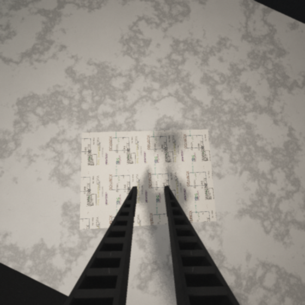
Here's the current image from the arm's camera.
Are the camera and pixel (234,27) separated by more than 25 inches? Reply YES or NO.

NO

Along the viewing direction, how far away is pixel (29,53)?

32.1 centimeters

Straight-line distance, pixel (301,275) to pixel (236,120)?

36.8 centimeters

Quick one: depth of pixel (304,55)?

35.6 centimeters

